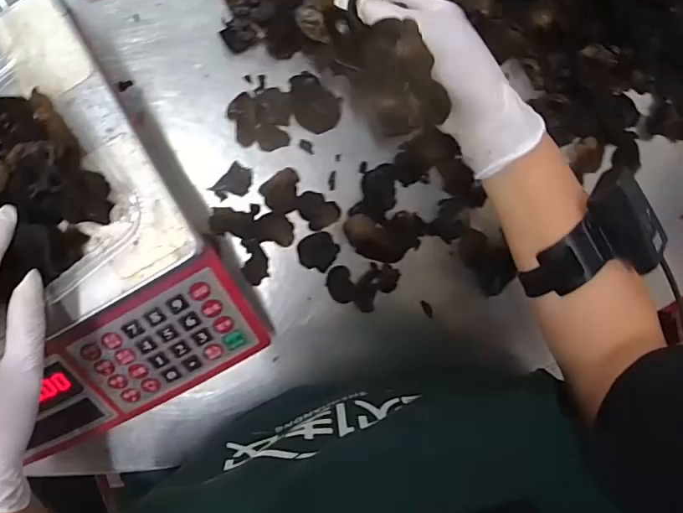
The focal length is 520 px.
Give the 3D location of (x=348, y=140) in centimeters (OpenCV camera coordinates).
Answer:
(0.7, -9.6, 42.6)

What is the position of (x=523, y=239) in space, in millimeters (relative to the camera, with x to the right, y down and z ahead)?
(130, -7, 349)

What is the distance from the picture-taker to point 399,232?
41.1 cm

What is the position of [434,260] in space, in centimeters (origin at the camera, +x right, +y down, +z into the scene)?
(8.1, 0.5, 44.4)

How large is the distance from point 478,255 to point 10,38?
1.343 ft

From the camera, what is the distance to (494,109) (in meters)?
0.317

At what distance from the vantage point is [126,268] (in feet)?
0.968

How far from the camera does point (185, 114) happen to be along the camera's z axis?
40.1 centimetres

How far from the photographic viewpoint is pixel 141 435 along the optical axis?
1.341 feet

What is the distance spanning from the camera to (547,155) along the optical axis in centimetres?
32.7

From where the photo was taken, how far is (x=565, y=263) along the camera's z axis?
33.0 centimetres

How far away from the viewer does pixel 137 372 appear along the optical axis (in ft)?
1.147

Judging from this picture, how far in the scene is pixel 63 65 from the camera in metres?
0.280
